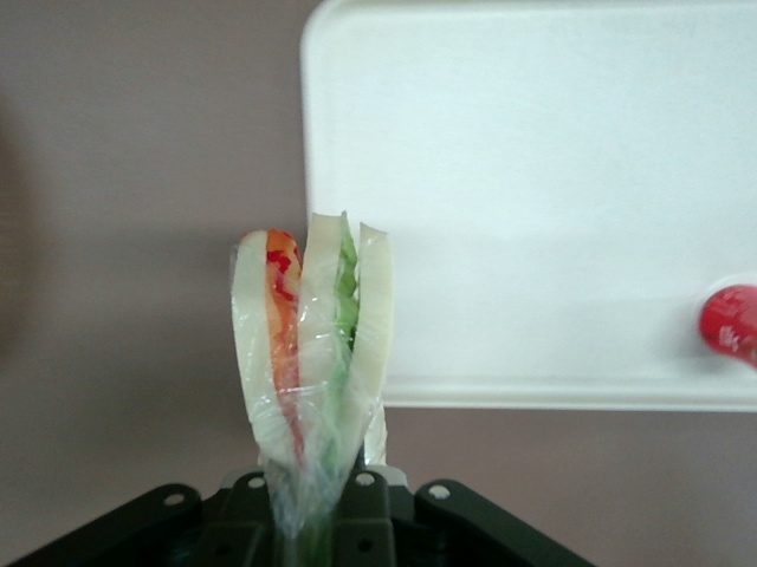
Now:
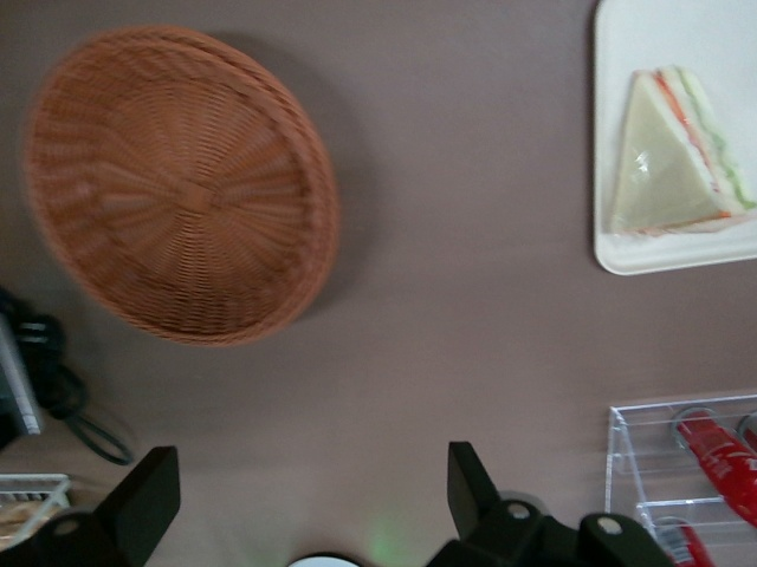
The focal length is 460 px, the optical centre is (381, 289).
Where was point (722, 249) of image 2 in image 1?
[494, 392]
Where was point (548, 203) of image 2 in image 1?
hidden
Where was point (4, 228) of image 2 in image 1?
out of view
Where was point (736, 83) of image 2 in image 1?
[495, 174]
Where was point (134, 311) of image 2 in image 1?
out of view
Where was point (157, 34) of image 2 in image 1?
out of view
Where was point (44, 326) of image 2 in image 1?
out of view
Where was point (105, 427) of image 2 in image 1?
out of view
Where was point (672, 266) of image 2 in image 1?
[430, 405]
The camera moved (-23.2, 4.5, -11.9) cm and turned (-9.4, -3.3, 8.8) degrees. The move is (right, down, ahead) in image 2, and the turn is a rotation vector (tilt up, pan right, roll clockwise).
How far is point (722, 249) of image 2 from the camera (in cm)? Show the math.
In image 1: (494, 392)
Lens distortion: small
Without the rotation = (494, 392) rotated by (9.4, 3.3, -8.8) degrees = (529, 296)
Shift in x = 529 - 722 = -193 px
Pixels from centre = 529 - 381 = 148 px
Depth = (focal length * move right - pixels from centre * move ahead) / shift = (460 * (-23.2) - 148 * (-11.9)) / (-193) = (-10672 - (-1761.2)) / (-193) = -8910.8 / (-193) = 46.2 cm
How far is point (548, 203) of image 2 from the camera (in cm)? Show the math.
In image 1: hidden, so can't triangulate
Estimated depth: about 45.0 cm
